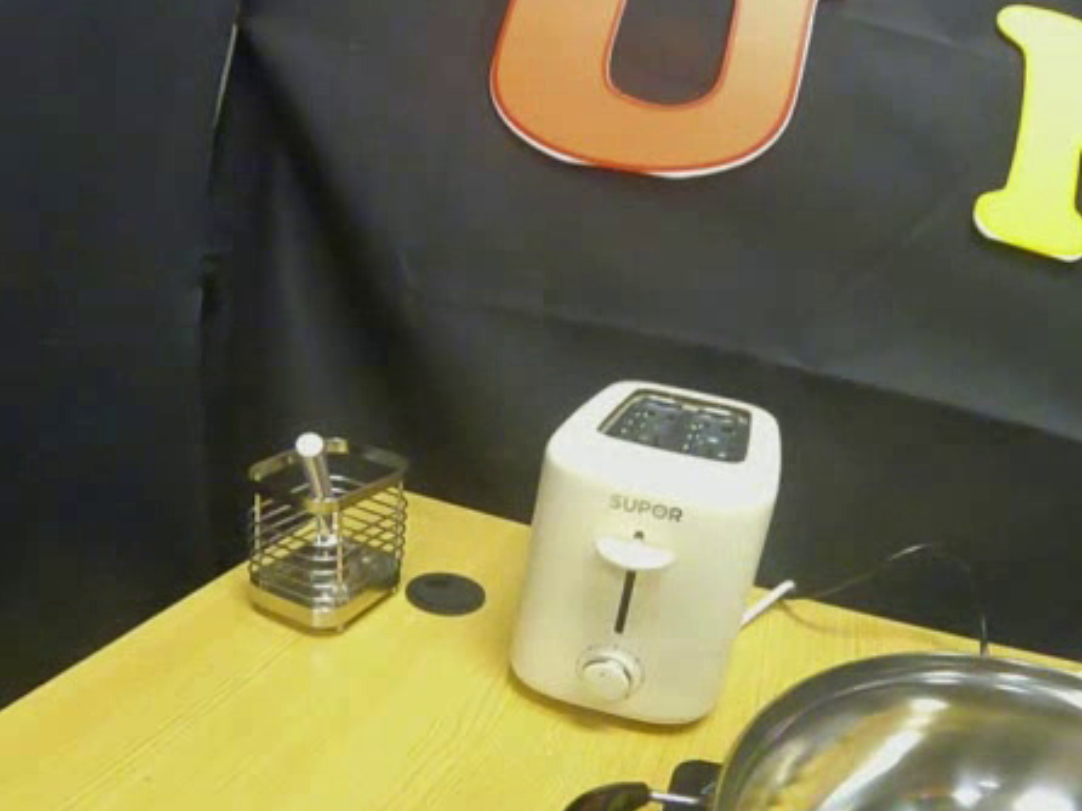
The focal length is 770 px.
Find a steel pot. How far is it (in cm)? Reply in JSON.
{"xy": [918, 736], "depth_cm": 29.3}
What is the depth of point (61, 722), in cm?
29.5
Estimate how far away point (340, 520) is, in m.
0.411
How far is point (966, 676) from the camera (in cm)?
29.8
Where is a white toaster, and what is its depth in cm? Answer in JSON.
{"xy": [658, 481], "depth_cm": 37.4}
